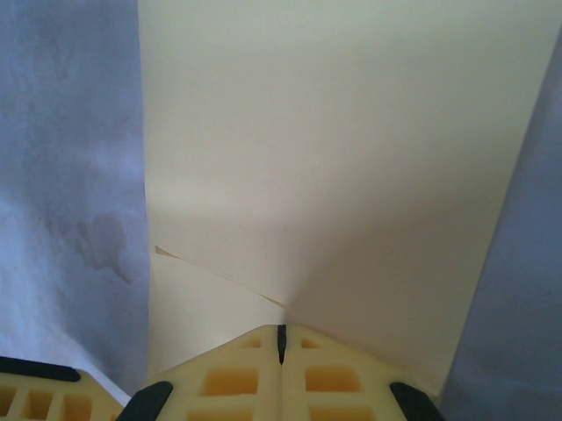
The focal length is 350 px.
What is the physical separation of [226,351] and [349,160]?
5.1 cm

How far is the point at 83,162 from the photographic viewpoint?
150 mm

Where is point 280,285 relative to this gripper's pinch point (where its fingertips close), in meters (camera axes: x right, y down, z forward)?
(-0.001, -0.016, 0.002)

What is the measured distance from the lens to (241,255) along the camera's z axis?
0.10 meters

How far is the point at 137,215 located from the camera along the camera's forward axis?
0.13m

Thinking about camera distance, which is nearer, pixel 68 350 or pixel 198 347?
pixel 198 347

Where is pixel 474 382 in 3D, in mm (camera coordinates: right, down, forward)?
(40, 34, 70)

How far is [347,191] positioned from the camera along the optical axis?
0.266ft

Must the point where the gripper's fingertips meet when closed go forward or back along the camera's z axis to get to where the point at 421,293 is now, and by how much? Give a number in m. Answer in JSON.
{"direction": "back", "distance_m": 0.019}

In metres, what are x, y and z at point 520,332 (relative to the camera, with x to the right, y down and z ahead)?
(0.045, 0.022, 0.064)

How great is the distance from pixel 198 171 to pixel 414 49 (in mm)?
69

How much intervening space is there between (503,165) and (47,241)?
0.667 ft

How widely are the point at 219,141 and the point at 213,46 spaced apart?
0.090ft

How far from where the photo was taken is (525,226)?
6.2cm

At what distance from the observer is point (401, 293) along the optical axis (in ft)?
0.25

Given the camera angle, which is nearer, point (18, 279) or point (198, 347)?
point (198, 347)

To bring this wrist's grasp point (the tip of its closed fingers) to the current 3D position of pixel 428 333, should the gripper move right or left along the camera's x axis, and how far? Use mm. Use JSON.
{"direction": "right", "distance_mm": 31}

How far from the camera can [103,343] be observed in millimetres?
158

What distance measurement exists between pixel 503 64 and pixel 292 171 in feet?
0.16

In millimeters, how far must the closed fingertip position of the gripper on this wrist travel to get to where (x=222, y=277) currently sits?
29

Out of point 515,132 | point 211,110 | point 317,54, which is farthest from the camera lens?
point 211,110

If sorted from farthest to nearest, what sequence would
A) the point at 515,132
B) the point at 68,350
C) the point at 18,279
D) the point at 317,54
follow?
the point at 18,279 > the point at 68,350 > the point at 317,54 > the point at 515,132

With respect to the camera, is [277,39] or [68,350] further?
[68,350]

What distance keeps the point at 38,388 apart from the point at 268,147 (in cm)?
11.2

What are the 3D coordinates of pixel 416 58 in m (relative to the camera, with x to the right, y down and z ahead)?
(0.027, -0.032, 0.069)

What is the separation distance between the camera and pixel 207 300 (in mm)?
113

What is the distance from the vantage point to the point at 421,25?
0.07 m
